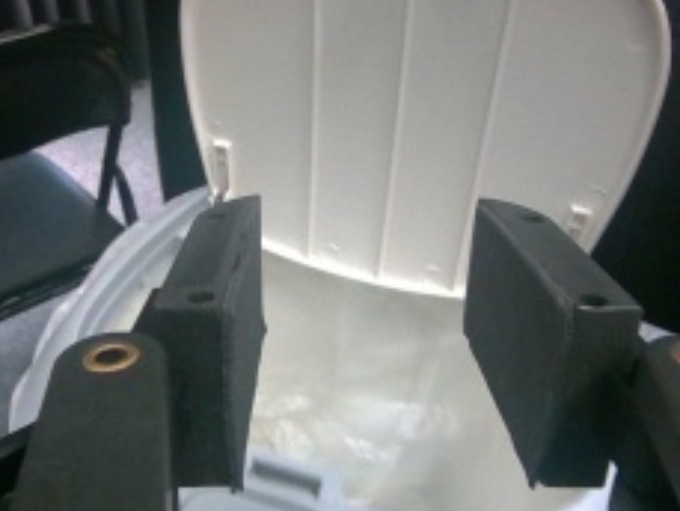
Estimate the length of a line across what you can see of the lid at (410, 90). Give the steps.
True size ≈ 16.8 cm
Endpoints: (185, 49), (649, 134)
Apparent size = √((649 − 185)² + (134 − 49)²) = 472 px
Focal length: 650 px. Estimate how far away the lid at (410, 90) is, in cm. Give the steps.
Distance from the camera = focal length × true size / apparent size = 650 × 16.8 / 472 = 23.1 cm
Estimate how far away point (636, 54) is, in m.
0.20
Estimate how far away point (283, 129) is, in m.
0.26
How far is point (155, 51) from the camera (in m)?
1.33
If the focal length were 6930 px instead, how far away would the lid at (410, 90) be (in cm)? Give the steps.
Distance from the camera = focal length × true size / apparent size = 6930 × 16.8 / 472 = 246.7 cm
